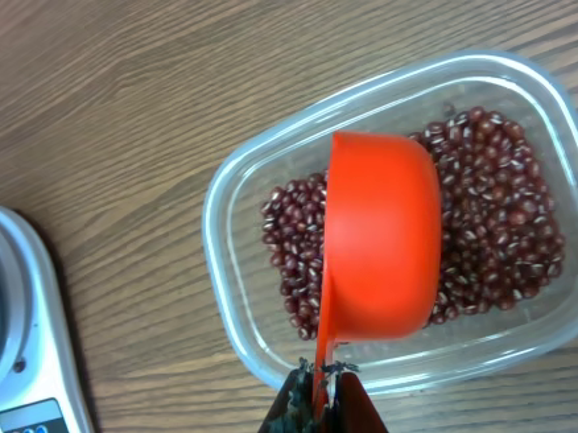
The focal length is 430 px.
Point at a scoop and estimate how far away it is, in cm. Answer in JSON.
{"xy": [383, 203], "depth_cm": 10.3}
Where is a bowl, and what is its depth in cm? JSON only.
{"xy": [471, 347], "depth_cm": 16.1}
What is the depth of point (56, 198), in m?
0.33
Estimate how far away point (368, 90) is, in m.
0.17
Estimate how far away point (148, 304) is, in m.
0.30
